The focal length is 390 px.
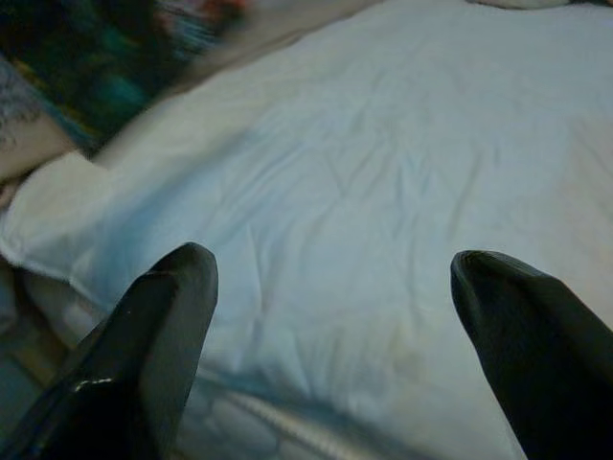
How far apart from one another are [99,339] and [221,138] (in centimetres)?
42.4

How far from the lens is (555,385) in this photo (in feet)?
0.213

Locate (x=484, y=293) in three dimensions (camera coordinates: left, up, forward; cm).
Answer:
(-4.1, -1.5, 8.8)

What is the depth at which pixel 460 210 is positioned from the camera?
0.353m

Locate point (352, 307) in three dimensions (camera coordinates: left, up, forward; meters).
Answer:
(-0.036, -0.059, 0.283)

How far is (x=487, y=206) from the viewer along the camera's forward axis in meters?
0.357

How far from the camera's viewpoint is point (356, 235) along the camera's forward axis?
0.330 m

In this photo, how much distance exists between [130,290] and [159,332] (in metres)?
0.014

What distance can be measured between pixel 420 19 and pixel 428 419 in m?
0.939

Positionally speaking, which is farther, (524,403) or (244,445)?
(244,445)

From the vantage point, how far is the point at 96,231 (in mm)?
362

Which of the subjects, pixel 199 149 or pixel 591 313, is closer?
pixel 591 313

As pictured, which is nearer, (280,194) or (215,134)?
(280,194)

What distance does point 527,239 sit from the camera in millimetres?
321

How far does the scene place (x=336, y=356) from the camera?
0.269m

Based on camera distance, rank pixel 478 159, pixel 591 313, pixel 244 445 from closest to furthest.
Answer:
pixel 591 313, pixel 244 445, pixel 478 159

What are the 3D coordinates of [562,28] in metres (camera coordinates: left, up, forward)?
(-0.561, 0.433, 0.829)

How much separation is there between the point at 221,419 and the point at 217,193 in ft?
0.671

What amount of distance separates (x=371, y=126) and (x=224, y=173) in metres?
0.198

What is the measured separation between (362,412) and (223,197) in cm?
22.6

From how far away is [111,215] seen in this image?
369mm

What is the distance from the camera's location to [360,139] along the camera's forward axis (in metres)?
0.457

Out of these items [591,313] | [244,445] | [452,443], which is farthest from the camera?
[244,445]
